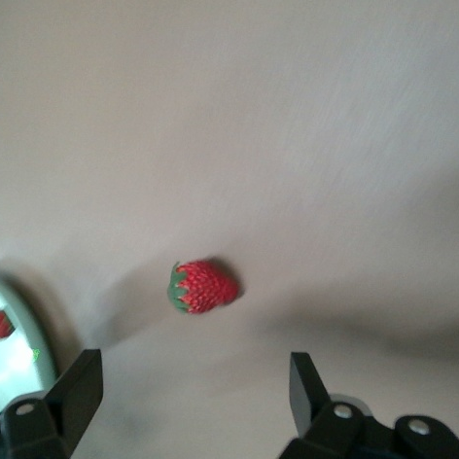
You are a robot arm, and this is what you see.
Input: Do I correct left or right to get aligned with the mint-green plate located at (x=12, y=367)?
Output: left
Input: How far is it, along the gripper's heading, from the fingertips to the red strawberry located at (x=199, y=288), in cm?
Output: 5.7
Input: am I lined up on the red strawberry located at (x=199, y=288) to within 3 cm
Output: yep
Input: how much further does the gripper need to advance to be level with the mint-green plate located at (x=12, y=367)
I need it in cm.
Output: 24.6
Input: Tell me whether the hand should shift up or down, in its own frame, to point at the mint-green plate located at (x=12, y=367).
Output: down
